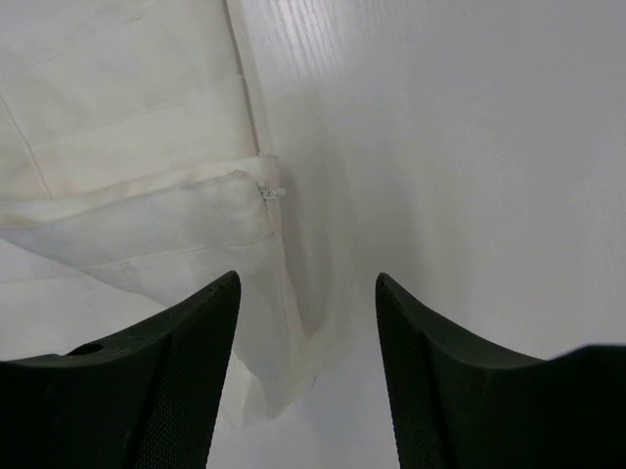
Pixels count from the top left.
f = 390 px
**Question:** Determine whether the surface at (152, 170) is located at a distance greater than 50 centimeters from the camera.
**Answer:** Nope

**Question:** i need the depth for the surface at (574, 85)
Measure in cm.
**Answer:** 19.9 centimeters

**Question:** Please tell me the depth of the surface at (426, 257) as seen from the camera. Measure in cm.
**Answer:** 23.3 centimeters

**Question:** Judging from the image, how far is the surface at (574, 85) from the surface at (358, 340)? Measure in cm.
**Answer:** 19.2 centimeters

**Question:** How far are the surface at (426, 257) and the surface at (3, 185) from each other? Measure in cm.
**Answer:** 24.3 centimeters

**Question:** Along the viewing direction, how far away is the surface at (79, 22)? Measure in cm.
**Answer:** 18.9 centimeters

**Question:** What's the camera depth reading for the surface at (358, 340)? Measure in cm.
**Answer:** 25.4 centimeters

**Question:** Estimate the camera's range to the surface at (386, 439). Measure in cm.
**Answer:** 29.1 centimeters

